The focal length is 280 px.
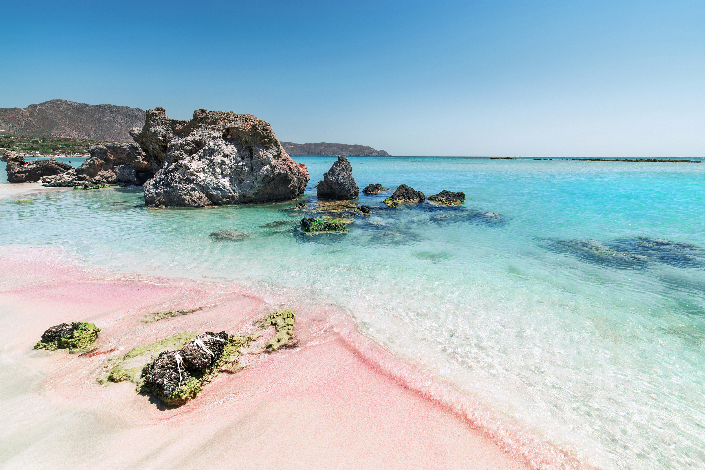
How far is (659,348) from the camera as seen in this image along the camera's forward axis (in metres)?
4.09

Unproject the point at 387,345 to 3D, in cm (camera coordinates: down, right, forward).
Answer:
(164, 53, 415)

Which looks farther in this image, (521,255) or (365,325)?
(521,255)

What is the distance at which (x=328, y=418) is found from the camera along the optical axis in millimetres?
2920

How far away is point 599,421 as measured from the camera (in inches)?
116

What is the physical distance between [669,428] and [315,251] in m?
7.02

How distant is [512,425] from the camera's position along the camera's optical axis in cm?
290

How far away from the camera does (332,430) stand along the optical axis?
9.11ft

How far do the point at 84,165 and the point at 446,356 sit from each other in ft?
110

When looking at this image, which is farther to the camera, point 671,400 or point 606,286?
point 606,286

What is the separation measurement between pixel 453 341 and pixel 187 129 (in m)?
18.1

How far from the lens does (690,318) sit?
483cm

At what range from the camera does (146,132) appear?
18.2m

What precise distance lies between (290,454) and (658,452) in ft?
11.4

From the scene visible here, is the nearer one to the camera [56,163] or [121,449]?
[121,449]

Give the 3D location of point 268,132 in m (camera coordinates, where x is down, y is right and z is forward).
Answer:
(-5.62, -4.63, 15.30)

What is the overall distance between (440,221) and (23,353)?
11.9m

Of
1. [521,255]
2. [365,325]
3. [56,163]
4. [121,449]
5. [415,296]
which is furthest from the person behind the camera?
[56,163]

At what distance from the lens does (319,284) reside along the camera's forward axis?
19.9 feet

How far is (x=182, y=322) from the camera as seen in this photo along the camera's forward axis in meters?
4.52

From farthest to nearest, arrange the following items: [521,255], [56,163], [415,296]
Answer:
[56,163]
[521,255]
[415,296]

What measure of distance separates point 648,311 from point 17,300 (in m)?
11.4

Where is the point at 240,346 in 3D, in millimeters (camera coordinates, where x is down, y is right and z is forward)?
(1586, -1588, 3953)
